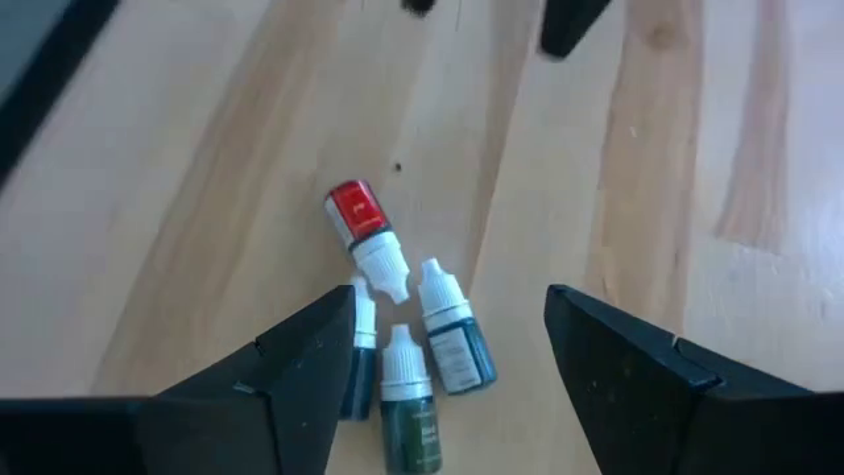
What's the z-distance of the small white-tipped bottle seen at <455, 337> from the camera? The small white-tipped bottle seen at <455, 337> lies at roughly 14.9 cm from the camera.
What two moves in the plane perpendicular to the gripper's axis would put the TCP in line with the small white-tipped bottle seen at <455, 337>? Aligning the claw with the small white-tipped bottle seen at <455, 337> in the gripper's own frame takes 0.2 cm to the right and 2.9 cm down.
